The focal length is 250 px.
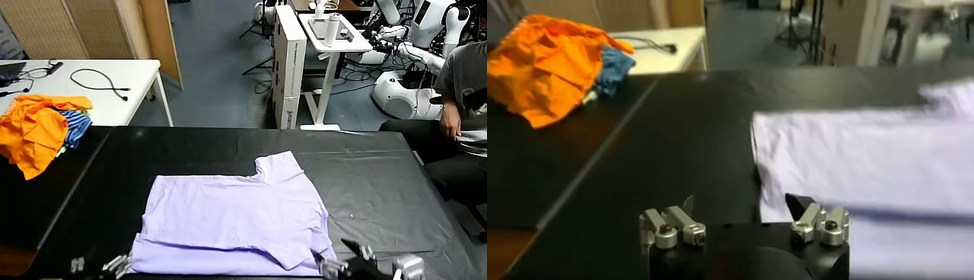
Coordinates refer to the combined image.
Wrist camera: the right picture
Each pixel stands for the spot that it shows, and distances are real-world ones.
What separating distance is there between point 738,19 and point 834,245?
211.44 inches

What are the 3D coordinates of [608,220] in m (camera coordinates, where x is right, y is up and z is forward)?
(-0.155, -0.101, 0.314)

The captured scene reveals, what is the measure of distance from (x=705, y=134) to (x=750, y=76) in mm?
265

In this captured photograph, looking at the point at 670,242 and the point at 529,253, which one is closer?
the point at 670,242

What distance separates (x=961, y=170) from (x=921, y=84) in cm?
29.2

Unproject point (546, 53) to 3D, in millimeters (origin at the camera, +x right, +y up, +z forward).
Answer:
(-427, 201, 572)

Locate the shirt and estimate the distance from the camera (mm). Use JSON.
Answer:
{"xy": [868, 152], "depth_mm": 375}

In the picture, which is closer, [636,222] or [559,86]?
[636,222]

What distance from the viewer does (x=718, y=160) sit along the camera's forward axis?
39.5 centimetres

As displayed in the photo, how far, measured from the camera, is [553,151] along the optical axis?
17.59 inches

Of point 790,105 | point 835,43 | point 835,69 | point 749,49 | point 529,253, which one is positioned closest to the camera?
point 529,253

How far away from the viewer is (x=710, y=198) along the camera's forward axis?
0.33 m

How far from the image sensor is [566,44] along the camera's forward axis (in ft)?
1.97

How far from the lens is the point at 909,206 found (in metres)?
0.29

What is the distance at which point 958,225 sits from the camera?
0.27 m

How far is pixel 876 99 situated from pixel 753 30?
161.68 inches

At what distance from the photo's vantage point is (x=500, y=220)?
326 mm

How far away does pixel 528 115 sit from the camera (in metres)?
0.55
